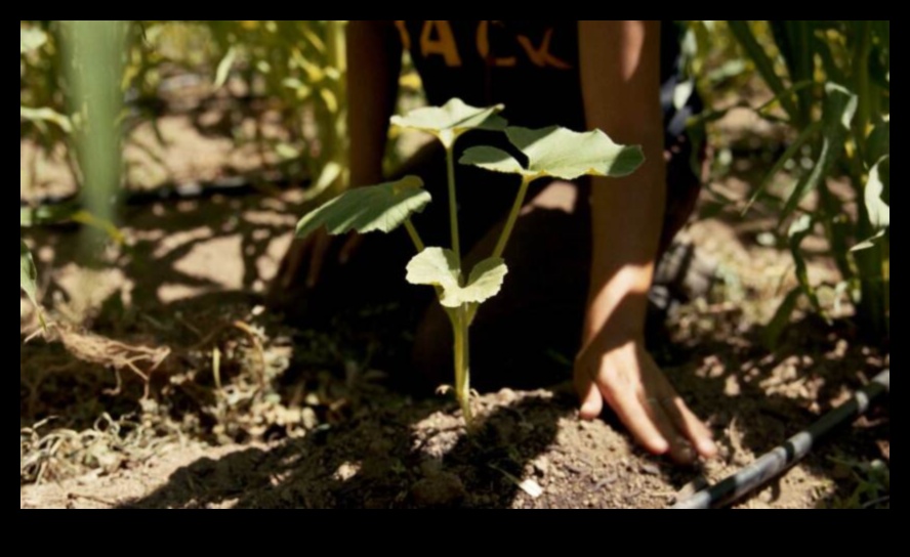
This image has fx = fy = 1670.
What's the grasp width for the black irrigation hose? Measure in m. Reply in plain English.
Answer: The black irrigation hose measures 0.02 metres across.
i need the depth for the black shirt
Measure in m. Reply in plain English.
Answer: Measured from the camera, the black shirt is 1.95 metres away.
Depth of the black irrigation hose from the viewer? Measure in m. Reply in plain English.
Answer: The distance between the lens and the black irrigation hose is 1.68 metres.
